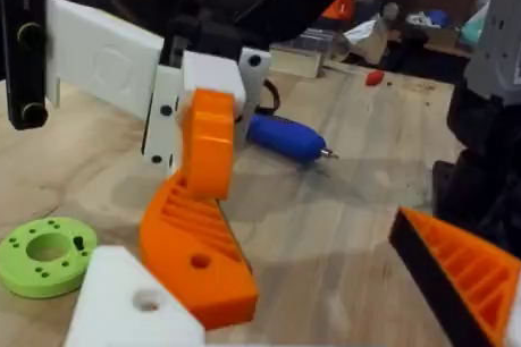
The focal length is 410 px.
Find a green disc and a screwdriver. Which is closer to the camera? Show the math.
Green disc: at (44, 252), depth ~ 38.6 cm
Screwdriver: at (277, 134), depth ~ 55.3 cm
Comparison: 38.6 < 55.3
Closer: green disc
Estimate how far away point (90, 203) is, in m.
0.458
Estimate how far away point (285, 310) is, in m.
0.356
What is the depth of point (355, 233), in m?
0.447
